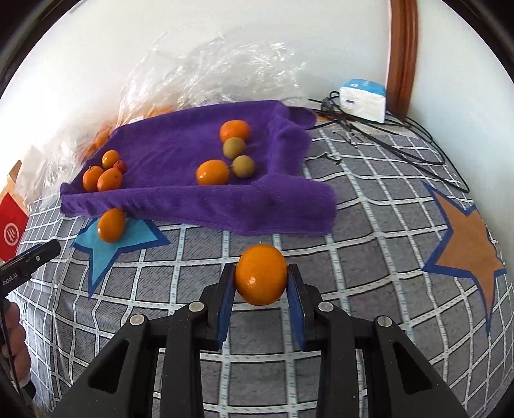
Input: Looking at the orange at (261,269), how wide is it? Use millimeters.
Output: 29 mm
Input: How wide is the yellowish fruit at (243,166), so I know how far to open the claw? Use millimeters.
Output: 23 mm
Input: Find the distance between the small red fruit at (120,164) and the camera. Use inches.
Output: 9.4 in
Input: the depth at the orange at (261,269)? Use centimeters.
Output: 10.3 cm
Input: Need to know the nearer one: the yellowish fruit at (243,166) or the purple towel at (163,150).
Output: The yellowish fruit
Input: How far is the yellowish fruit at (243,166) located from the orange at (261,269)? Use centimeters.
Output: 12.3 cm
